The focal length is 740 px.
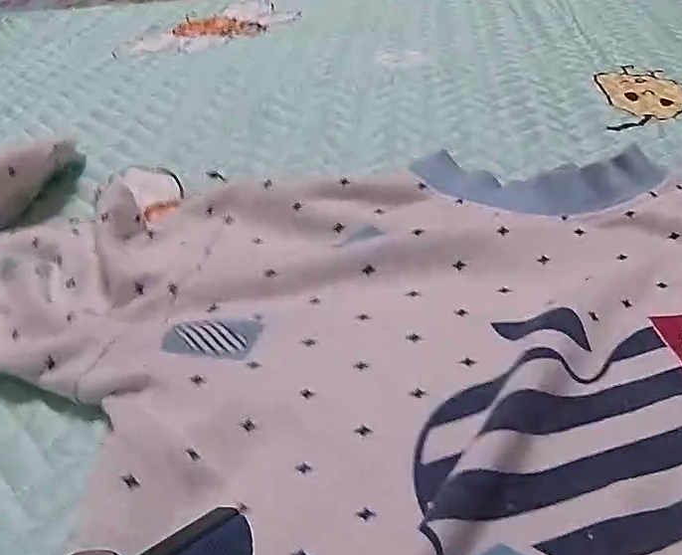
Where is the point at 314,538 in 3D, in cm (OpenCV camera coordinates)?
(-0.9, 6.8, 18.9)

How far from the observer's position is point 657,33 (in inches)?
24.88

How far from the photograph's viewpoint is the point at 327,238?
32.1 centimetres

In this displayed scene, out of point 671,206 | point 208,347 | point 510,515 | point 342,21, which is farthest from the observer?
point 342,21

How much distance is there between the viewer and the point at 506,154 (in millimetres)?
398

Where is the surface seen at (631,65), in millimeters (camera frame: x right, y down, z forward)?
(222, -172, 539)

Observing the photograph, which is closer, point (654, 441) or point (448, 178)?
point (654, 441)

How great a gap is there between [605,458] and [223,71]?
0.453 meters

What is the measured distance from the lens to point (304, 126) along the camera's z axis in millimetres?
449

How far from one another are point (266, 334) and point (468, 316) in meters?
0.073

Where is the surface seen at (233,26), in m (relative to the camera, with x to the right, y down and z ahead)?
(-0.110, -0.240, 0.686)

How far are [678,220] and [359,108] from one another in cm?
22.6

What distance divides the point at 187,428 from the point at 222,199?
0.505ft

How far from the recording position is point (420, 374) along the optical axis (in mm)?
240

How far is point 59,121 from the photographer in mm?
503

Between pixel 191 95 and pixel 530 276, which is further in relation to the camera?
pixel 191 95

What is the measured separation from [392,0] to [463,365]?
60.1 cm

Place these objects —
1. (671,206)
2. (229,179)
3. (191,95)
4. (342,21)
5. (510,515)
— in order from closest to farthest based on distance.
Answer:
(510,515) → (671,206) → (229,179) → (191,95) → (342,21)

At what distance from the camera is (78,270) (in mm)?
307

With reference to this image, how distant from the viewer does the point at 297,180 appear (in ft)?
1.146

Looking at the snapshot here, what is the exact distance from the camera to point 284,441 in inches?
8.55

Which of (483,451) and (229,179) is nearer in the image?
(483,451)

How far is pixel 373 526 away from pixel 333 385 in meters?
0.057
